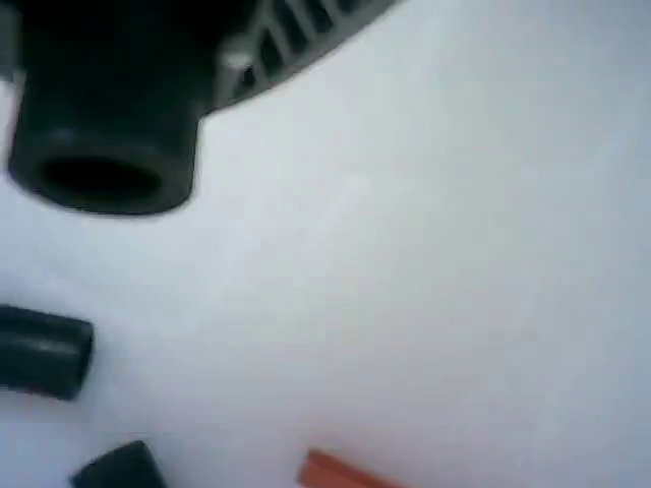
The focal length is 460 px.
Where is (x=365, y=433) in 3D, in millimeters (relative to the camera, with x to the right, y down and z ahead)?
(25, 106, 250)

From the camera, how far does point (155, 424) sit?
0.779 feet

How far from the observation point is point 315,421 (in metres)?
0.247

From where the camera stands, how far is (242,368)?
245 millimetres

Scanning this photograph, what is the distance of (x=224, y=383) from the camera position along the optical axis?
9.57 inches

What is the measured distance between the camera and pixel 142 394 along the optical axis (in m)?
0.238

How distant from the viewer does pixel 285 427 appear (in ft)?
0.805

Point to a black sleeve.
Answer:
[102, 132]

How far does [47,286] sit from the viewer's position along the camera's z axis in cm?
23.7

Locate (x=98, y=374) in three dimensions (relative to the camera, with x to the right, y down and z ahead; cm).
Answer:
(-11.3, 7.0, 23.6)

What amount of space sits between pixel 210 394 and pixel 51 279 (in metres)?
0.101

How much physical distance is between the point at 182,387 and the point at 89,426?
0.049 m

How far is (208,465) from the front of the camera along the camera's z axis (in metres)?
0.239
